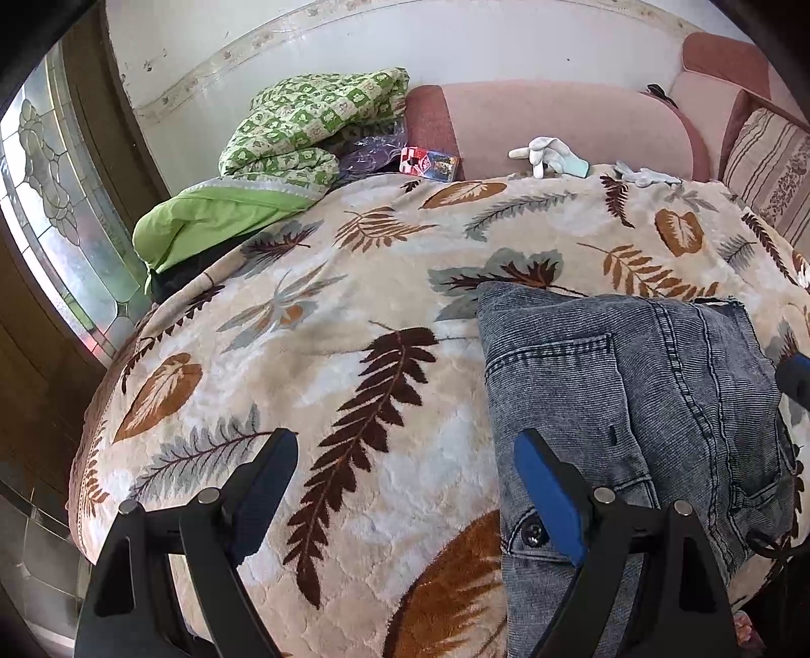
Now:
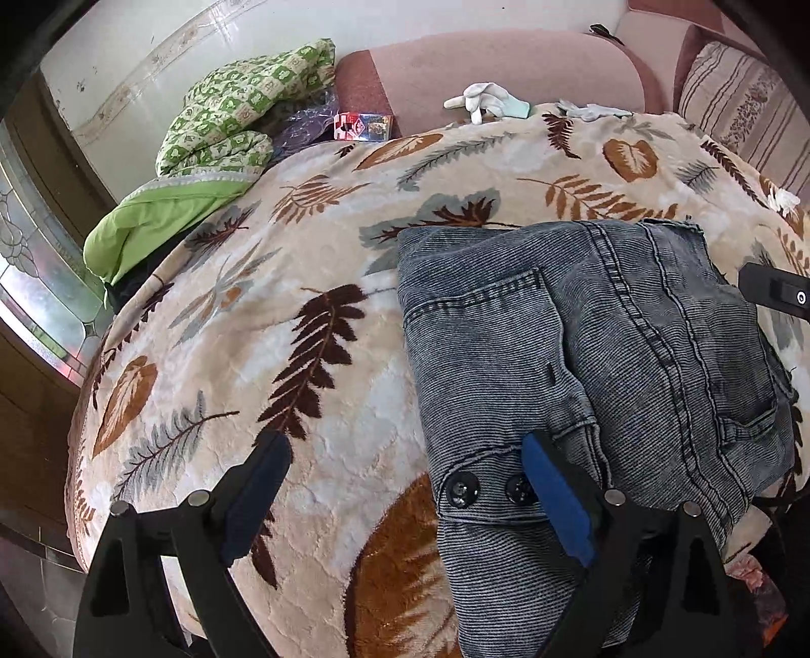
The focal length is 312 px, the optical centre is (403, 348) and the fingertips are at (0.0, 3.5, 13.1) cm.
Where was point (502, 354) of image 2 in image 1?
[574, 411]
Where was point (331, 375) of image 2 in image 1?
[400, 413]
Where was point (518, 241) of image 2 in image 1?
[594, 307]
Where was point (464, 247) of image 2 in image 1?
[544, 305]
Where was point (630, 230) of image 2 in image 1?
[685, 311]
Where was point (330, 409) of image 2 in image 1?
[398, 445]
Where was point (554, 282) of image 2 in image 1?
[621, 349]
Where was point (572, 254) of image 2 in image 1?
[638, 326]
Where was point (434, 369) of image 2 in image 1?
[515, 421]
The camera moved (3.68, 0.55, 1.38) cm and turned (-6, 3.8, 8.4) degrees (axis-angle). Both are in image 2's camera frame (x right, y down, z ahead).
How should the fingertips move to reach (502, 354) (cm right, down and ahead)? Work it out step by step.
In image 1: (574, 411)
Lens distortion: too large to triangulate
Depth ≈ 13.7 cm
Right of the camera ≈ 4.5 cm
Down from the camera ≈ 0.3 cm
From the fingertips = (right, down, depth) - fingertips = (4.5, 0.3, 13.7) - (0.0, 3.5, 13.1) = (4.5, -3.2, 0.6) cm
Between the fingers? no
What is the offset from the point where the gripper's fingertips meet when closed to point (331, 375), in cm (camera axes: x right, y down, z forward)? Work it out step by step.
In image 1: (400, 413)
Lens distortion: small
With the camera's turn undone = (400, 413) rotated by (6, -3.8, -8.4) degrees = (387, 381)
Parallax in x = 387 - 331 = 56 px
Pixels from centre = 387 - 403 = -16 px
Depth = (focal length * move right - pixels from centre * move ahead) / parallax = (312 * 3.68 - (-16) * 1.38) / 56 = (1148.16 - (-22.08)) / 56 = 1170.24 / 56 = 20.9 cm
Right of the camera ≈ -5.0 cm
Down from the camera ≈ 1.8 cm
From the fingertips = (right, down, depth) - fingertips = (-5.0, 1.8, 20.9) - (0.0, 3.5, 13.1) = (-5.0, -1.7, 7.8) cm
Between the fingers? no
